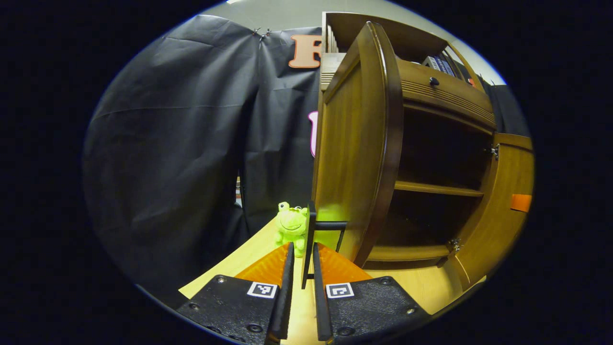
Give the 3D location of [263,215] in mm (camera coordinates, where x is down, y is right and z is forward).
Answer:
(92, -85, 287)

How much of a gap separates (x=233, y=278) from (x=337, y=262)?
0.211ft

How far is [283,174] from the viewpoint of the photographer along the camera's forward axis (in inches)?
11.38

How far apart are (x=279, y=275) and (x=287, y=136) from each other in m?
0.255

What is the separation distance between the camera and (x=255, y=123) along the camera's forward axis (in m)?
0.252

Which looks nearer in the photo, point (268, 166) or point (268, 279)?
point (268, 279)

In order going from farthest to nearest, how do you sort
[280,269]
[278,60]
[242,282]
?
[278,60], [280,269], [242,282]

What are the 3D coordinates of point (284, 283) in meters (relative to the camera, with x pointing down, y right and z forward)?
(0.065, -0.011, 0.062)

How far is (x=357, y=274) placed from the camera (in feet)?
0.220

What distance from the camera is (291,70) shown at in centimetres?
25.8

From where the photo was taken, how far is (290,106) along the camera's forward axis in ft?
0.886

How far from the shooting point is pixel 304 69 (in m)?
0.254

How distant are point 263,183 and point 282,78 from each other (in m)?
0.251

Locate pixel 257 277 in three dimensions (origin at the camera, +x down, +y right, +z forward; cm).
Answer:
(6.5, -2.7, 6.5)

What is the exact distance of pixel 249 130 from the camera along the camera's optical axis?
0.820 feet

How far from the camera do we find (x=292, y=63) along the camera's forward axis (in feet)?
0.816

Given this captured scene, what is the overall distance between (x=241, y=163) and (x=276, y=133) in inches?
3.50

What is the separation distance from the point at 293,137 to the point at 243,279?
0.267 meters

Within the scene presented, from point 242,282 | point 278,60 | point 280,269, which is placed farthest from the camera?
point 278,60

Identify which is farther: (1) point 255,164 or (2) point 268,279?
(1) point 255,164

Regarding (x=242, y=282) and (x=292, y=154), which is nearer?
(x=242, y=282)

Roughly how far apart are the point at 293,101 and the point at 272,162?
0.143 meters

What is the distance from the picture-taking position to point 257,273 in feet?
0.225
